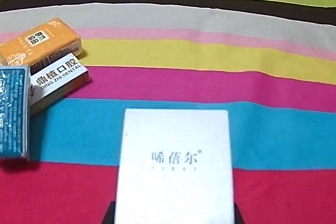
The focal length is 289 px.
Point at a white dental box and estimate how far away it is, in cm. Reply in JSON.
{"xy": [59, 81], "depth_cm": 22.7}
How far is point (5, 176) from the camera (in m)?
0.191
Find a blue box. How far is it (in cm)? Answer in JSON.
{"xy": [8, 111], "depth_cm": 17.9}
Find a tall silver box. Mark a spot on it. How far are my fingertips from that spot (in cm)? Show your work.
Where the fingertips would meet: at (175, 215), depth ≈ 12.9 cm
Tall silver box: at (175, 198), depth ≈ 9.8 cm
Ahead = object depth - fingertip depth = 9.8 - 12.9 = -3.1 cm
Right of the fingertips ≈ 0.0 cm
Down from the fingertips ≈ -1.5 cm
Distance = sqrt(ahead^2 + right^2 + down^2) = sqrt((-3.1)^2 + 0.0^2 + (-1.5)^2) = 3.4 cm
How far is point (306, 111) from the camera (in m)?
0.249
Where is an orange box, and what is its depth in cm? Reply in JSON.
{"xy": [41, 46], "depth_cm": 23.6}
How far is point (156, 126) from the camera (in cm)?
11.0
